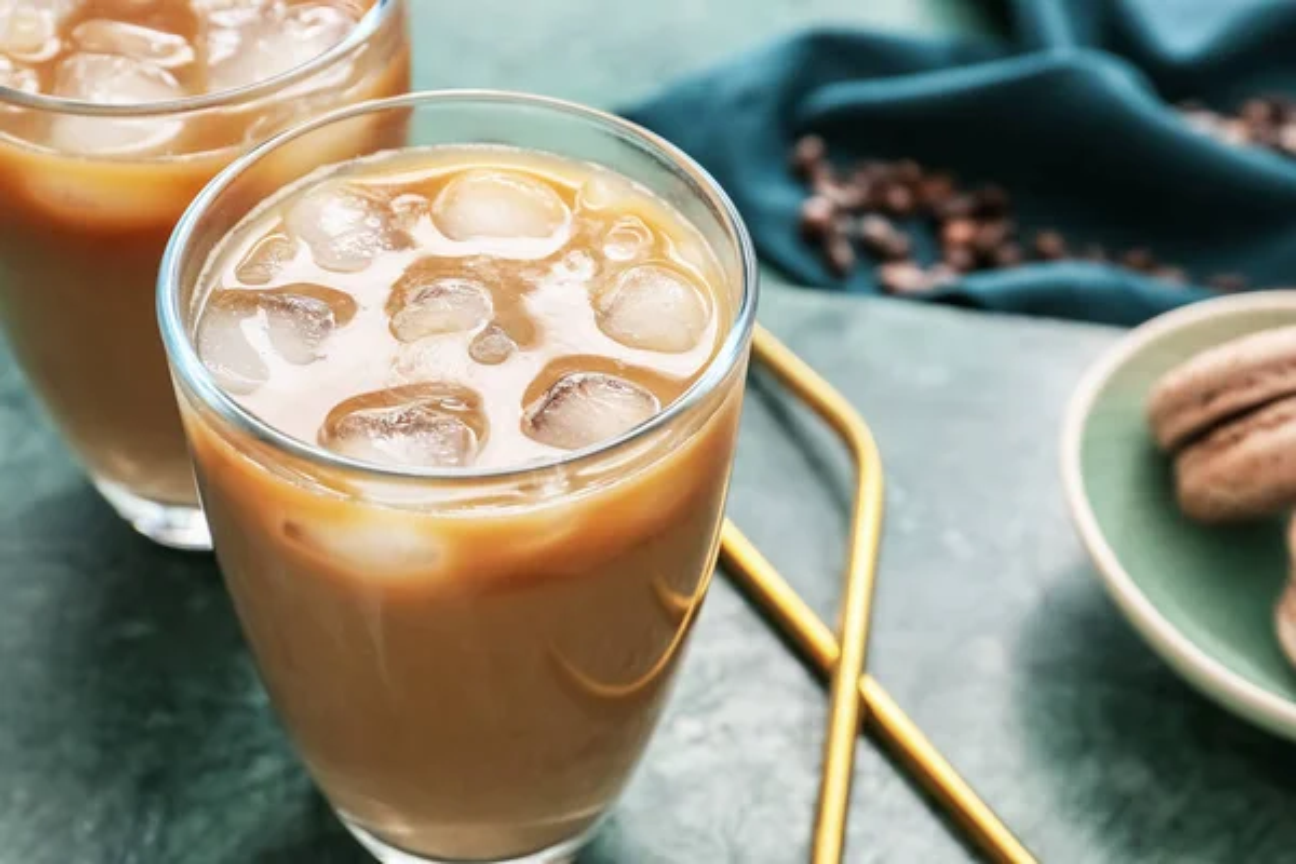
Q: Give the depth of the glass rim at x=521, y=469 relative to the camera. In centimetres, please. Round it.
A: 36 cm
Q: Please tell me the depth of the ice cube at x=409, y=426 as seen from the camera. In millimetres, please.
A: 381 mm
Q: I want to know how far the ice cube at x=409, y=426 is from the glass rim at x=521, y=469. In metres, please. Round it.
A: 0.03 m
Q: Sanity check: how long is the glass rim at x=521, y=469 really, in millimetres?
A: 86 mm
